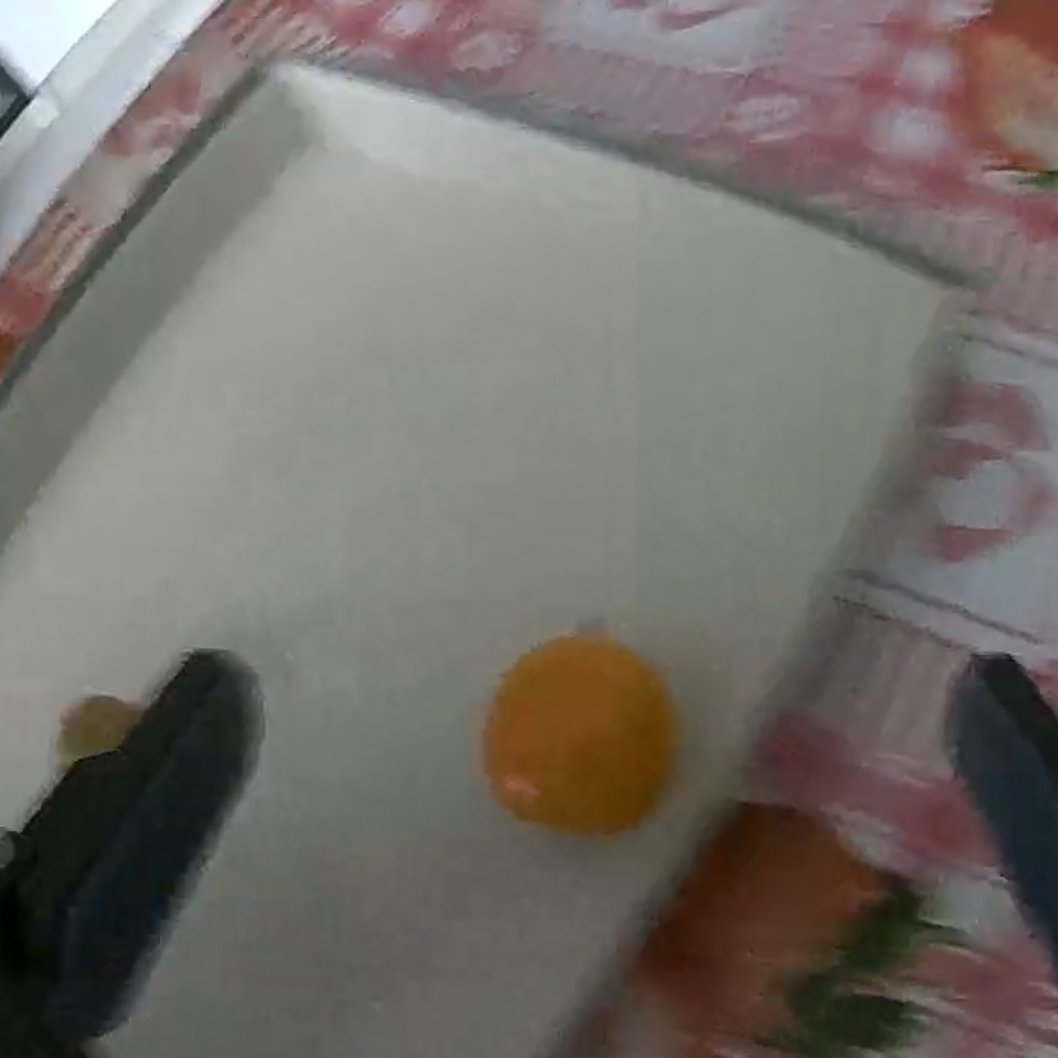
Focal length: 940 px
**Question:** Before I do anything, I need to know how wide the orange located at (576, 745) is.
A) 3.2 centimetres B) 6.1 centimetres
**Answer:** A

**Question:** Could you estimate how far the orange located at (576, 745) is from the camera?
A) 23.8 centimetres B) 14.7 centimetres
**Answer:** B

